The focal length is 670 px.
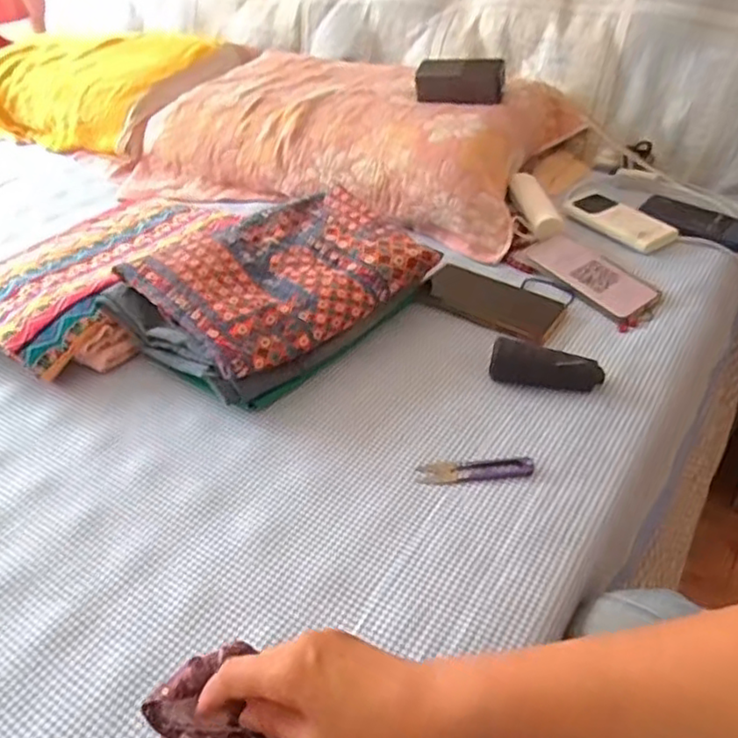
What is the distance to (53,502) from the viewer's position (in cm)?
57.9

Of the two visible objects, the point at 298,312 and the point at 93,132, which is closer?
the point at 298,312

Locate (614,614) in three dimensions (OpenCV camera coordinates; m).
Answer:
(0.177, 0.177, 0.479)

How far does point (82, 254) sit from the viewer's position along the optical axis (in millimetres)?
806

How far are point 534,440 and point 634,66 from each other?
716 millimetres

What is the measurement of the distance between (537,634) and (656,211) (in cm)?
63.5

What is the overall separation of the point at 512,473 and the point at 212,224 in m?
0.502

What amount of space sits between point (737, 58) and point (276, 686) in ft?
3.326

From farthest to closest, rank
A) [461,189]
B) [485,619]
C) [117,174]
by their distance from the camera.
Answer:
[117,174], [461,189], [485,619]

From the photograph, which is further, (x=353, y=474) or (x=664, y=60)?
(x=664, y=60)

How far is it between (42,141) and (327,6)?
0.611 m

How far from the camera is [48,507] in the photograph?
0.576 m

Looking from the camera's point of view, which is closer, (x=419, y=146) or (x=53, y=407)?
(x=53, y=407)

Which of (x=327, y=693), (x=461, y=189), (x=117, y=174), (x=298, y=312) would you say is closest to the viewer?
(x=327, y=693)

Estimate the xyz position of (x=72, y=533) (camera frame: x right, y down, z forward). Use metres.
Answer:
(-0.247, 0.137, 0.558)

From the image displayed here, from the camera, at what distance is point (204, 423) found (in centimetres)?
63.1

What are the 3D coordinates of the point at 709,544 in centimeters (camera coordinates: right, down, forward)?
(58.8, 30.3, 114.8)

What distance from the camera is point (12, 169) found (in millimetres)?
1207

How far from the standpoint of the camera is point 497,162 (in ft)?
2.983

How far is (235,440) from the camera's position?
0.617 meters

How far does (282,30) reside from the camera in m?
1.347

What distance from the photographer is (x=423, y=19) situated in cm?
120.2

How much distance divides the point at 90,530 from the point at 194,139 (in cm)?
73.5
